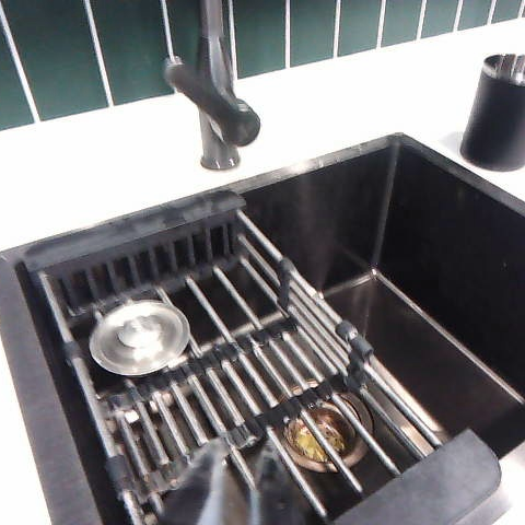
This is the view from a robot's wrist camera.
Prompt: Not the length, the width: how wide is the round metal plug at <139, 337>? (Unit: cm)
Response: approximately 8.5 cm

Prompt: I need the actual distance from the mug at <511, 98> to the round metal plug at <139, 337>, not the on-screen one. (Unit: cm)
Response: approximately 44.4 cm

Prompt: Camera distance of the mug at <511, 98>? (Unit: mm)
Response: approximately 523 mm

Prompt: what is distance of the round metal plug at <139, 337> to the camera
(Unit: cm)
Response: approximately 44.3 cm

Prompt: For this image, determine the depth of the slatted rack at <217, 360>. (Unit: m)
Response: approximately 0.447 m

